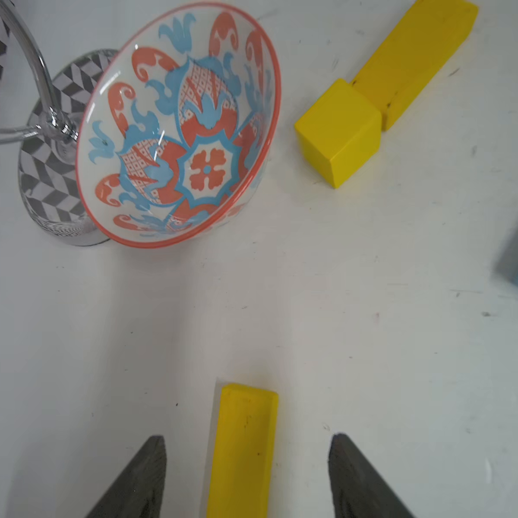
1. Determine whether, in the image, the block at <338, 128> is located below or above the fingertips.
above
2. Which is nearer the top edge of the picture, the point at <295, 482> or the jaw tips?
the jaw tips
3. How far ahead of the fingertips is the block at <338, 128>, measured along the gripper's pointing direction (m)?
0.102 metres
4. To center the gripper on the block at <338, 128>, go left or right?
right
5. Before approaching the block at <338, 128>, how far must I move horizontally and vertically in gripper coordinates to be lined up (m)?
right: 0.055 metres, up: 0.084 metres
